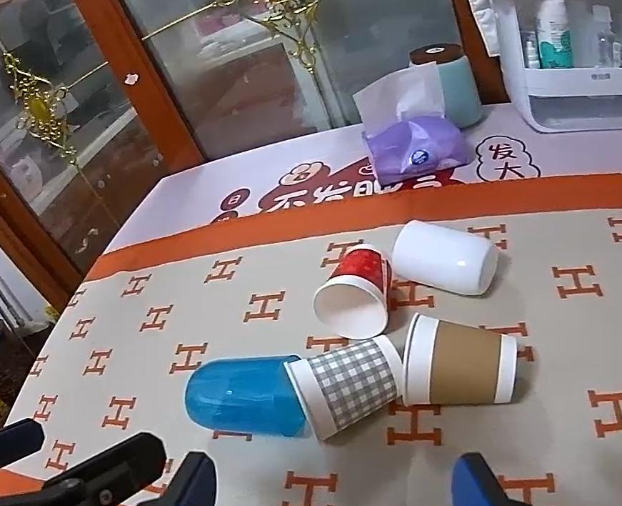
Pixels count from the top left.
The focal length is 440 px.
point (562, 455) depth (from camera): 10.4 in
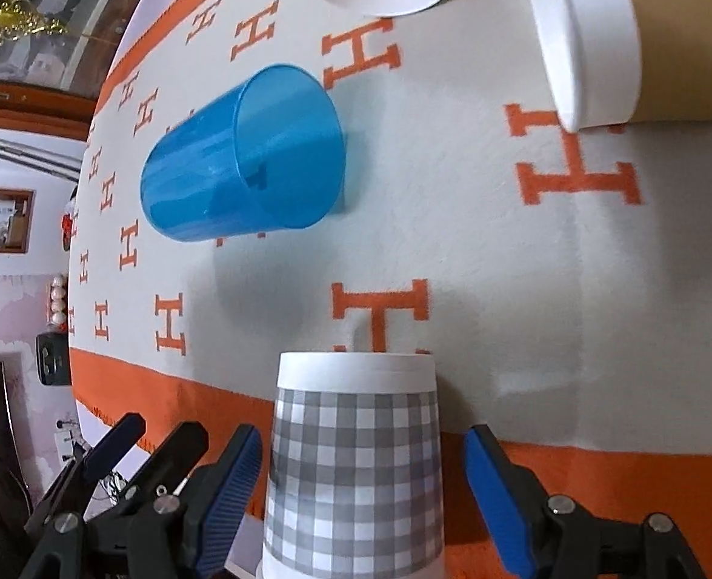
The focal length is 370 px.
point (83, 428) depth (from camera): 16.3 in
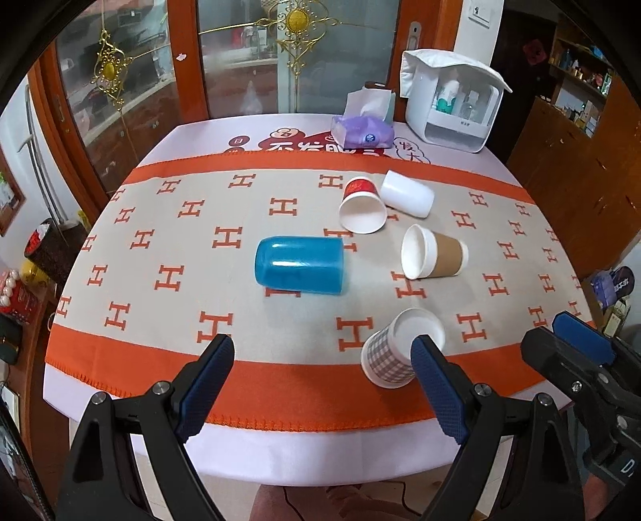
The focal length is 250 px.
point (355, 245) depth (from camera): 14.6 in
